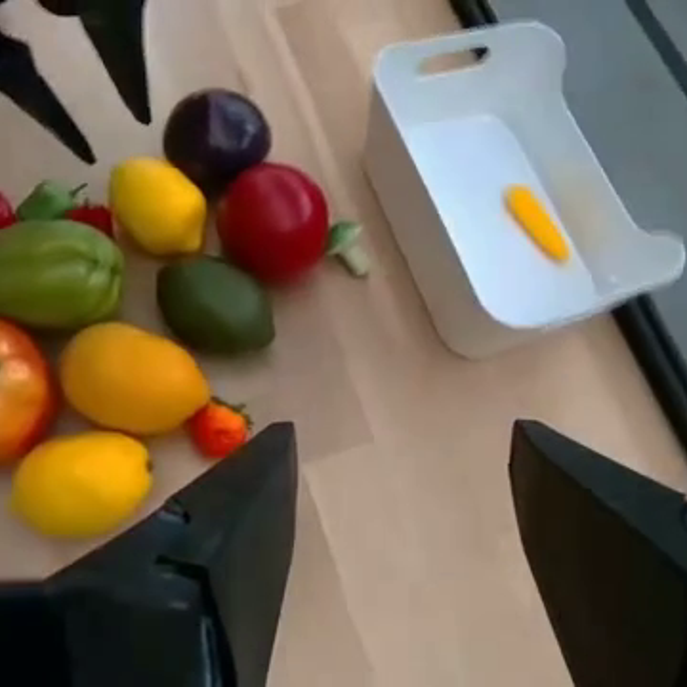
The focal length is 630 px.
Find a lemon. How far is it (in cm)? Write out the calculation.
Pixel: (83, 479)
Edge pixels: (14, 484), (149, 484)
Apparent size = 149 - 14 = 135 px
Real size ≈ 6.4 cm
Depth = focal length × real size / apparent size = 630 × 6.4 / 135 = 29.9 cm
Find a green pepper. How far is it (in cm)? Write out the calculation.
Pixel: (52, 199)
Edge pixels: (23, 201), (78, 198)
Apparent size = √((78 - 23)² + (201 - 198)²) = 55 px
Real size ≈ 3.1 cm
Depth = focal length × real size / apparent size = 630 × 3.1 / 55 = 35.5 cm
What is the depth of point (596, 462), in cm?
8.5
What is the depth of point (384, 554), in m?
0.359
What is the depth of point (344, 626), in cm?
34.2
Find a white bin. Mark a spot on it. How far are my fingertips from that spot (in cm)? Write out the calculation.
Where the fingertips would meet: pixel (406, 451), depth ≈ 10.9 cm
White bin: pixel (472, 124), depth ≈ 47.2 cm
Forward = object depth - fingertip depth = 47.2 - 10.9 = 36.3 cm
Right of the fingertips ≈ 8.5 cm
Down from the fingertips ≈ -18.5 cm
Straight-line distance = √(forward² + right² + down²) = √(36.3² + 8.5² + (-18.5)²) = 41.6 cm
